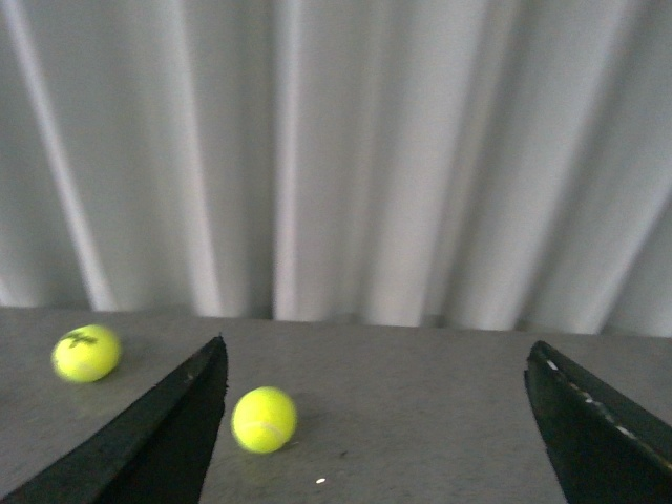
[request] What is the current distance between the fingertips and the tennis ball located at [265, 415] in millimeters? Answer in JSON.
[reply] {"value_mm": 383}
